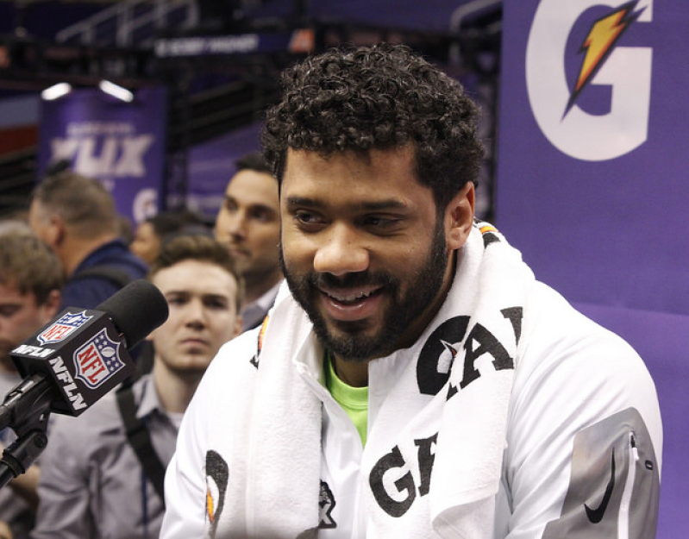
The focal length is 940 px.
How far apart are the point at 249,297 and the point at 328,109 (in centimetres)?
265

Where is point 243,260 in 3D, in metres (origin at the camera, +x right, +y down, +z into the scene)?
(-0.43, -0.04, 4.00)

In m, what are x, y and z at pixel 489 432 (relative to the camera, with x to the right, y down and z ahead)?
(0.23, 0.26, 1.50)

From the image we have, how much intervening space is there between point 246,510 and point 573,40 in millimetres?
1183

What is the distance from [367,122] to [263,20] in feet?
25.7

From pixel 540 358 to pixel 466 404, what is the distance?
153 millimetres

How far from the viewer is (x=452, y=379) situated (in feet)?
5.24

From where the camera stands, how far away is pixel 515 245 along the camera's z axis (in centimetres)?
214

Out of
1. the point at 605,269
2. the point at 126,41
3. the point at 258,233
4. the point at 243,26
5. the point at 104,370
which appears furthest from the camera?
the point at 126,41

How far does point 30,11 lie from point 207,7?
22.4 ft

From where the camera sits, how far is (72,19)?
49.8ft

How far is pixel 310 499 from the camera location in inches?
66.4

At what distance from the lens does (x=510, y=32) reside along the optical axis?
7.02 ft

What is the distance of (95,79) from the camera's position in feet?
34.3

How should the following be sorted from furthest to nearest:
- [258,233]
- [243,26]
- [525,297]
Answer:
[243,26]
[258,233]
[525,297]

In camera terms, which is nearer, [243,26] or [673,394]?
[673,394]

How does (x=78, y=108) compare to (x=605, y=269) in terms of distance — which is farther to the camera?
(x=78, y=108)

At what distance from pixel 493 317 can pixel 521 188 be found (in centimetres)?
60

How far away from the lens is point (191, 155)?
12461mm

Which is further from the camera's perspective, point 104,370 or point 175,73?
point 175,73

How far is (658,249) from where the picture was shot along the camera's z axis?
1.86 meters

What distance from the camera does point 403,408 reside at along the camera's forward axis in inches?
65.1

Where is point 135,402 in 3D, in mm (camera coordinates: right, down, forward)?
(-655, 417, 2961)
